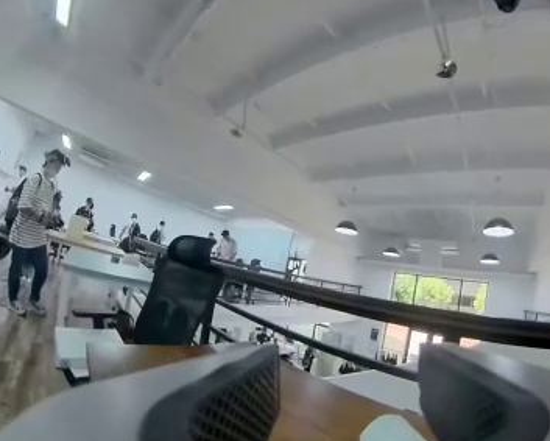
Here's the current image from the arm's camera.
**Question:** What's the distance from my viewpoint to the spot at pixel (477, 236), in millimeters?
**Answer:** 4064 millimeters.

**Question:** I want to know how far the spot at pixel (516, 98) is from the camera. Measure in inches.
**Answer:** 70.2 inches.

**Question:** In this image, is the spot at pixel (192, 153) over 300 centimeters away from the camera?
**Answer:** Yes.

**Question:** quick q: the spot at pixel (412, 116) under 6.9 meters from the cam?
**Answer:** Yes.

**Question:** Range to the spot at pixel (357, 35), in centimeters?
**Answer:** 214.1 centimeters.

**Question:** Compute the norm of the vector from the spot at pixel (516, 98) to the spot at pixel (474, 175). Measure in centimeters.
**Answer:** 185.2 centimeters.

